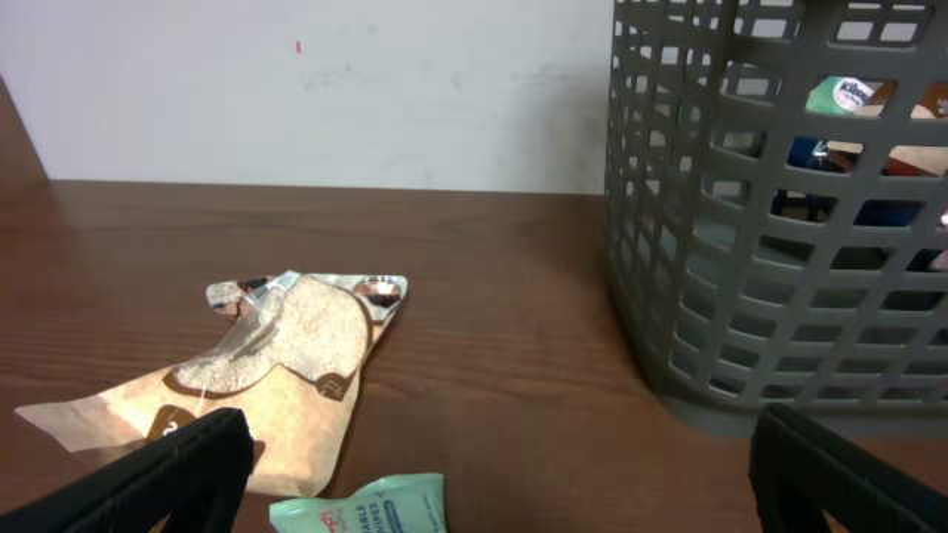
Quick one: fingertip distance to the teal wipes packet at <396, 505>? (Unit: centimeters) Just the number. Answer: 15.7
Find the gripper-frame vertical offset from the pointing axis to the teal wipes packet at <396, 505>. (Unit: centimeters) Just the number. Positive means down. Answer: 12.8
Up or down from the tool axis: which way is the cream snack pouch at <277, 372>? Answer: down
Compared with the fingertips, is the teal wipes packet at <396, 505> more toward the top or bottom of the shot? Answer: bottom
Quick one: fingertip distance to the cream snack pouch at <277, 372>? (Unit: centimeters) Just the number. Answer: 25.2
